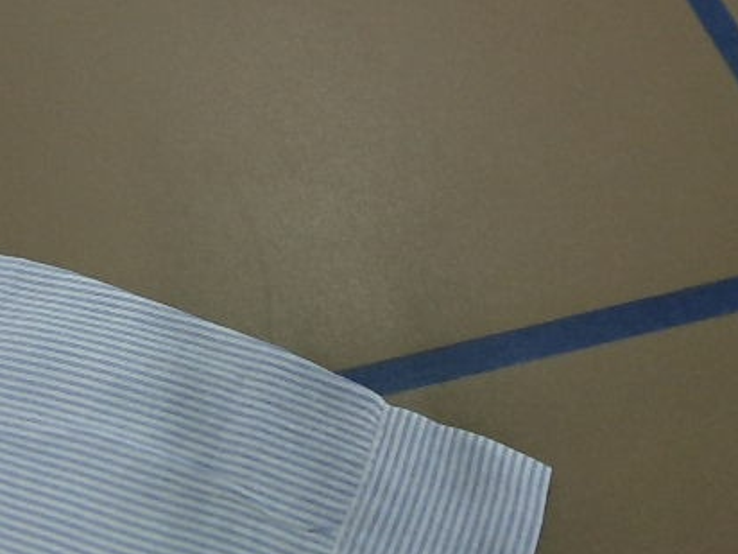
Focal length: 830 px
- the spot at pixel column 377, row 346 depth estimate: 226 mm.
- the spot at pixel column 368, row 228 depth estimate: 246 mm.
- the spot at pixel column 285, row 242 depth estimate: 246 mm.
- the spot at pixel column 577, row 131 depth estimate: 258 mm.
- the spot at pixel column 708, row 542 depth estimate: 194 mm.
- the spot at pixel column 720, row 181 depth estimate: 244 mm.
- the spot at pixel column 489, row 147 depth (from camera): 258 mm.
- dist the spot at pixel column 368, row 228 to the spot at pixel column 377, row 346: 39 mm.
